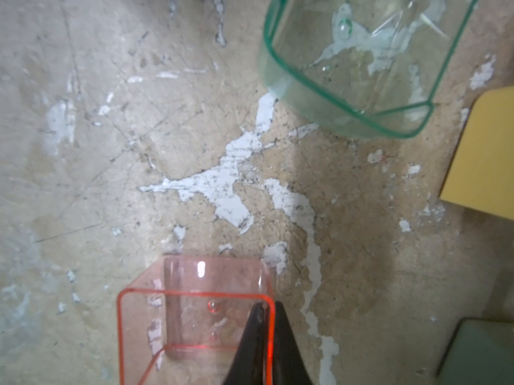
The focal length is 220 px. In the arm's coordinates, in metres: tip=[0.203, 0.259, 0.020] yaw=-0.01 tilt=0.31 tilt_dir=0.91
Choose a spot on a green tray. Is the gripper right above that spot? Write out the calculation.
Green tray: pixel (352, 66)
Spot straight below the gripper: (262, 295)
Offset right in the picture ~ 0.038 m
Offset up in the picture ~ 0.098 m
Picture right, in the arm's axes = (cos(yaw), sin(yaw)) = (cos(-0.01), sin(-0.01)) = (1.000, -0.010)
Picture up, in the arm's axes = (-sin(yaw), cos(yaw)) = (0.010, 1.000)
Move = offset right * picture right + offset up * picture up = 0.038 * (1.000, -0.010) + 0.098 * (0.010, 1.000) = (0.039, 0.098) m
New position = tip + move = (0.203, 0.259) + (0.039, 0.098) = (0.242, 0.357) m
Distance to move = sqrt(0.039**2 + 0.098**2) = 0.105 m
Lined up (within 0.02 m)? 0.105 >= 0.02, so no
